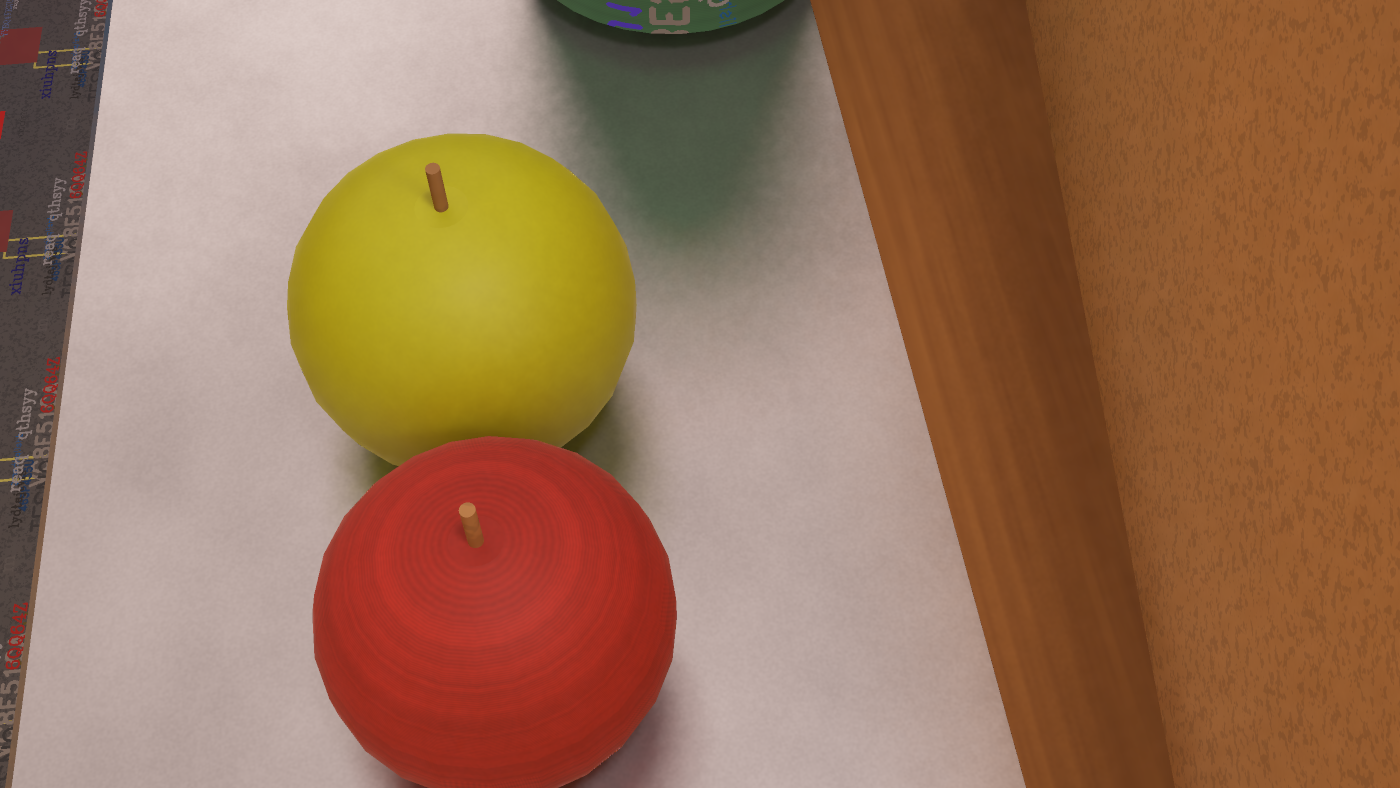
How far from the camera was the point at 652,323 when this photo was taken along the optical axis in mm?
334

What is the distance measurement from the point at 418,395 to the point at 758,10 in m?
0.15

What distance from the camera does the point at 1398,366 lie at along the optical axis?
18.8 centimetres

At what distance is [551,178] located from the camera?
0.29 metres

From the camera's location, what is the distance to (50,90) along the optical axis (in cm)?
156.0

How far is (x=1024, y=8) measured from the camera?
381 millimetres

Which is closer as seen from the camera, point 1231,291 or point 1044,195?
point 1231,291

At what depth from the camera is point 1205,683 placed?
26.3 centimetres

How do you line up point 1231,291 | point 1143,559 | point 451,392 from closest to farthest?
point 1231,291
point 451,392
point 1143,559

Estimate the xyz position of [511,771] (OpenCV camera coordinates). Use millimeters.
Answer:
(-29, 59, 249)

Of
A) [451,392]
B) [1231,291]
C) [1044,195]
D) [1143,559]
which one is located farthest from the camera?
[1044,195]

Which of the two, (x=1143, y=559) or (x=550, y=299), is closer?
(x=550, y=299)

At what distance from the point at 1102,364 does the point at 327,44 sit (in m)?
0.19

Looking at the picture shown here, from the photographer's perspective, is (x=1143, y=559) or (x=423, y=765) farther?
(x=1143, y=559)

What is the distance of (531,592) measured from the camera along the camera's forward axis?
0.24m

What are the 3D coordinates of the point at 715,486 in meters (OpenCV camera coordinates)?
(0.003, 0.018, 0.314)

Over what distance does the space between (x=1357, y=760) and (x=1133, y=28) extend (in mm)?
145

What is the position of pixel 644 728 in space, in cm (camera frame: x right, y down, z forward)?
(-1.0, 6.0, 28.8)

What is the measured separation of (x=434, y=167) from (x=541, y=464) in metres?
0.05

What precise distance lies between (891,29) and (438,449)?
0.565 feet

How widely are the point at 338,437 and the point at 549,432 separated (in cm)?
5.6

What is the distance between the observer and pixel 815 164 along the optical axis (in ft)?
1.17

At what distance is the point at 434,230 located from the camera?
273 millimetres
